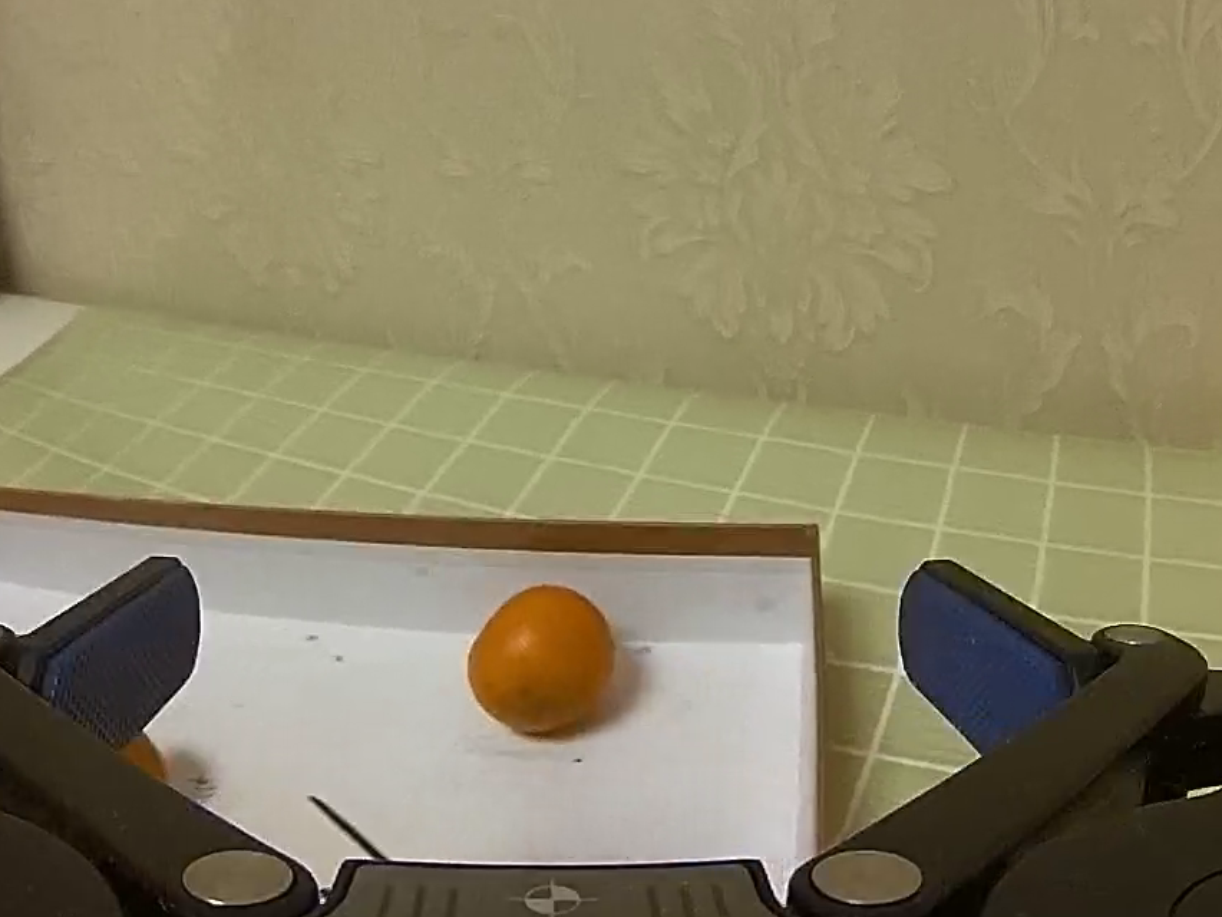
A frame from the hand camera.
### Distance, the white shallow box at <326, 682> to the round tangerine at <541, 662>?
Approximately 8.2 centimeters.

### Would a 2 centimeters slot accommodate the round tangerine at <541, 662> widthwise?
No.

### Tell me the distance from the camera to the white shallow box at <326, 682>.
Approximately 31.4 centimeters.

